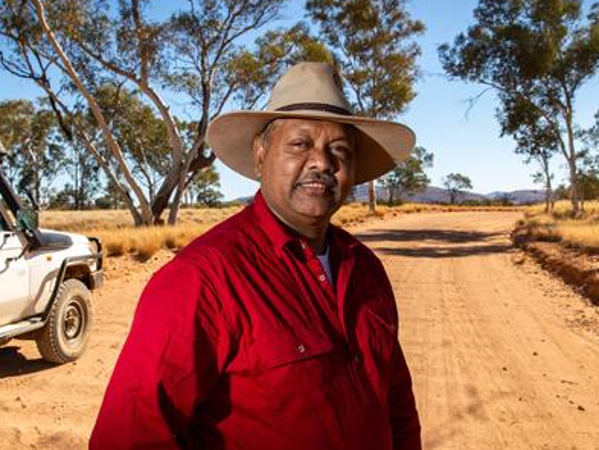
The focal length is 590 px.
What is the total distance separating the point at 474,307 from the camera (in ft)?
29.3

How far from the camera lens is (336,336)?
5.29 ft

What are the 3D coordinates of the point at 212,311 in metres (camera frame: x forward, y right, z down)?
(1.43, -0.21, 0.21)

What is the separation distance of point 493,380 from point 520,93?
22741mm

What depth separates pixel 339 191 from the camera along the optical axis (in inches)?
76.1

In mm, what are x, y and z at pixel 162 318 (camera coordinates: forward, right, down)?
(1376, -325, 220)

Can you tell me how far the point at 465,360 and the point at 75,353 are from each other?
403 cm

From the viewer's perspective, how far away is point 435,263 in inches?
550

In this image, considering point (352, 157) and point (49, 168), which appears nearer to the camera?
point (352, 157)

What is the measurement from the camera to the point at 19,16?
19635mm

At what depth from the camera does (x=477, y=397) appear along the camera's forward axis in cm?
503

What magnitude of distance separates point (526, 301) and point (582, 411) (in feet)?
16.2

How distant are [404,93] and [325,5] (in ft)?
21.4

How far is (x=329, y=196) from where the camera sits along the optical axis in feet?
6.17

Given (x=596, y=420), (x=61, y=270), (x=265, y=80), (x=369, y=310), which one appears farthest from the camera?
(x=265, y=80)

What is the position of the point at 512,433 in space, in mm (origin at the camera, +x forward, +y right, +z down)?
(4278, 1541, 1510)

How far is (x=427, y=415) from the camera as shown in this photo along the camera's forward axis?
4.61 meters

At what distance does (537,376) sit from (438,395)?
4.03 ft

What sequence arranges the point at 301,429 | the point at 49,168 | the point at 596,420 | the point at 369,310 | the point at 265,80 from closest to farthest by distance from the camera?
the point at 301,429, the point at 369,310, the point at 596,420, the point at 265,80, the point at 49,168

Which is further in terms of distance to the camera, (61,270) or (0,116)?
(0,116)

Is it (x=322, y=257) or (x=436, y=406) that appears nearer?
(x=322, y=257)

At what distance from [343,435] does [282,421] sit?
19 centimetres

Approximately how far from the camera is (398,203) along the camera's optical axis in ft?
183
